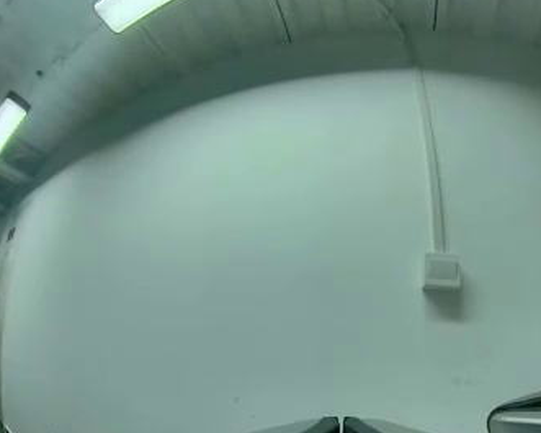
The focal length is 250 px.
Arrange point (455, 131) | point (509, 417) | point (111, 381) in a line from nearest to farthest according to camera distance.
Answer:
point (509, 417) < point (455, 131) < point (111, 381)

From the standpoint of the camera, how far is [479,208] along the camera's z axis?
0.532 m

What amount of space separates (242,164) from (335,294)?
22.87 inches

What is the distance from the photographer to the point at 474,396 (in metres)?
0.329

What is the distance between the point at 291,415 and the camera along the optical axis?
48.5cm

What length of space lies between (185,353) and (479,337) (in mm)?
834

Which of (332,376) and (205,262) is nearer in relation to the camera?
(332,376)

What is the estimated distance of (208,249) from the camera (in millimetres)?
825

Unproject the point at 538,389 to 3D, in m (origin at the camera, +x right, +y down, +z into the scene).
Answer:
(0.616, 0.363, 0.258)

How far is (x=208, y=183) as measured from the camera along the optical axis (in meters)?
0.965

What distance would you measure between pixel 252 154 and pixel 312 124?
23.5cm

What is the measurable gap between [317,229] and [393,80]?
2.222 feet

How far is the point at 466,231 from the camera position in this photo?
520mm

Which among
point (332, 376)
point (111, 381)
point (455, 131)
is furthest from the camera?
point (111, 381)

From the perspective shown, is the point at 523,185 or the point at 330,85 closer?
the point at 523,185

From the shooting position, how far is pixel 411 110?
2.538 feet

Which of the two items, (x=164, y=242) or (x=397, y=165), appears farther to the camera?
(x=164, y=242)

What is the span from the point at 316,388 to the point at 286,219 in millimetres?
479

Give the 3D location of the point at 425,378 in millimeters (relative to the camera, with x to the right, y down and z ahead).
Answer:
(344, 355, 400)

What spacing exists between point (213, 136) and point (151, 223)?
0.426 metres

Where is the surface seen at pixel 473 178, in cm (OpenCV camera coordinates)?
(55.7, -14.7, 57.8)

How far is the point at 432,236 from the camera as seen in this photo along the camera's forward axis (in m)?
0.552

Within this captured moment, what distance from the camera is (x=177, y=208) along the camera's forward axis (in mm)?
982
